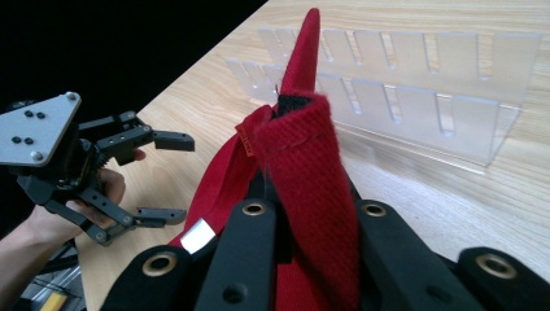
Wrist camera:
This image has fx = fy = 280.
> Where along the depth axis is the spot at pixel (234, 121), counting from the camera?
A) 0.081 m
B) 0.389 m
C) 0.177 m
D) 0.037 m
B) 0.389 m
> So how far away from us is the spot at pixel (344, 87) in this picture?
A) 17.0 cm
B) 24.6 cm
B) 24.6 cm
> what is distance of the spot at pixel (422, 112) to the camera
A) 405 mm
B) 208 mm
B) 208 mm
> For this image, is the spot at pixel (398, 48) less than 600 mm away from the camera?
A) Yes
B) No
A) Yes
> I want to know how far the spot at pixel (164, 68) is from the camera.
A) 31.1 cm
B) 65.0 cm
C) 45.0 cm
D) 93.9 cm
D) 93.9 cm
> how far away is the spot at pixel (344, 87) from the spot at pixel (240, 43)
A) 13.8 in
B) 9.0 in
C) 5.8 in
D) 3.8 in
A) 13.8 in
